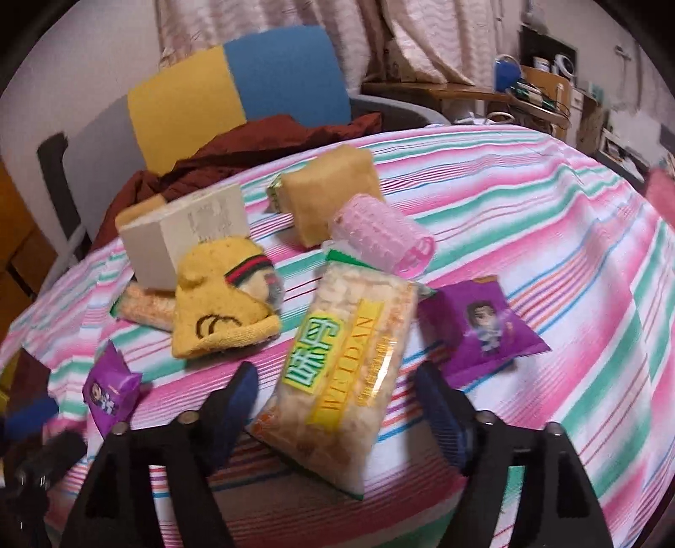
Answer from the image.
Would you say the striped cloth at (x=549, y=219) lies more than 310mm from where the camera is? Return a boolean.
False
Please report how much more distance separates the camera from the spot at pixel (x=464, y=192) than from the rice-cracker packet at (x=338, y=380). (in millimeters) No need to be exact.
Around 116mm
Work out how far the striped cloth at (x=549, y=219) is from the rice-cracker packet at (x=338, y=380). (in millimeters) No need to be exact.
Around 241mm
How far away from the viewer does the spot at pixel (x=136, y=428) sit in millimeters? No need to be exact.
Around 111mm
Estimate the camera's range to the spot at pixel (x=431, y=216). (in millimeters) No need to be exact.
Around 200mm
